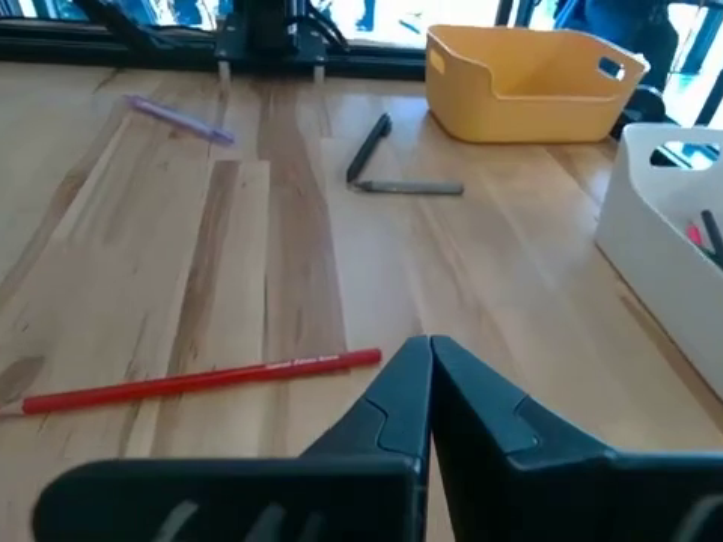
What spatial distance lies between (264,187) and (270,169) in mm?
30

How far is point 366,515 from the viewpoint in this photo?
0.04 m

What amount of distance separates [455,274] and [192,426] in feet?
0.57

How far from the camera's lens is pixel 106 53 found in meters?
0.54

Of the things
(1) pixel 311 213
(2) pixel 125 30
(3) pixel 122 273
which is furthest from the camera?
(2) pixel 125 30

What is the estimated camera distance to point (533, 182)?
41.3 centimetres

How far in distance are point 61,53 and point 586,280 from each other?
57.3 cm

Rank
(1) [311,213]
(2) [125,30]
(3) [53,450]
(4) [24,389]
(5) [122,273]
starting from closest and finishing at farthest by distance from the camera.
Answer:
(3) [53,450] < (4) [24,389] < (5) [122,273] < (1) [311,213] < (2) [125,30]

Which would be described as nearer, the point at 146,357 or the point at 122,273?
the point at 146,357

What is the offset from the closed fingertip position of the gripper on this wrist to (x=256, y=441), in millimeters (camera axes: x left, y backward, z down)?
(61, -102, 54)

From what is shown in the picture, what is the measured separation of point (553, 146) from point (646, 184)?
151 mm

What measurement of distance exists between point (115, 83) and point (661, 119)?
0.58 metres

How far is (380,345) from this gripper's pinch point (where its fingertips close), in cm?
15.1

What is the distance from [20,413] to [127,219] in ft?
0.49

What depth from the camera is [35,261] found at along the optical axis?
11.44 inches

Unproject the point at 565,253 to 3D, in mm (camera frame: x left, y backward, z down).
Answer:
(-143, -334, -12)

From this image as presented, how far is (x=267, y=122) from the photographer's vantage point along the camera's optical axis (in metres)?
0.47

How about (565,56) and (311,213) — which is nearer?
(311,213)

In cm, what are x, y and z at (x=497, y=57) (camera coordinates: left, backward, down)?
(-15.2, -53.5, -23.7)

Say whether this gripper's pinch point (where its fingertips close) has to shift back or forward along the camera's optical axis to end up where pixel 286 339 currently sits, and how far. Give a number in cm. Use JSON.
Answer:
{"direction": "forward", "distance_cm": 14.8}

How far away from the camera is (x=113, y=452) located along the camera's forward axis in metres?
0.20

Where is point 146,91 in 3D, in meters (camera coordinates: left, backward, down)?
(0.216, -0.502, -0.182)

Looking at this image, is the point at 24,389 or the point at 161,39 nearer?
the point at 24,389

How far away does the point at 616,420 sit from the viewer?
229 millimetres

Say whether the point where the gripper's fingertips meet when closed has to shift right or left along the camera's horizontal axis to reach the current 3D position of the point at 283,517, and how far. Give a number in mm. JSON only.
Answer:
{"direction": "left", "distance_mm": 22}

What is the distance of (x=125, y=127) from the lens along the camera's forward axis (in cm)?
43.5

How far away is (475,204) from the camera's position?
0.38 m
